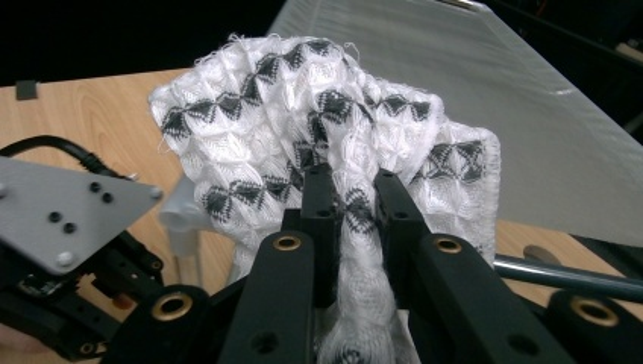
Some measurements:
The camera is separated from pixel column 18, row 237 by 14 cm.
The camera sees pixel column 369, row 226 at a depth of 8 cm.
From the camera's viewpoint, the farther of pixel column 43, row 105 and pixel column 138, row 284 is pixel column 43, row 105.
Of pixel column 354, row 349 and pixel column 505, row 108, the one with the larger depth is pixel column 505, row 108.
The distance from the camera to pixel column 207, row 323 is 6 cm.
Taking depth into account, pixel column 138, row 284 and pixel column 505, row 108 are 28 cm apart.
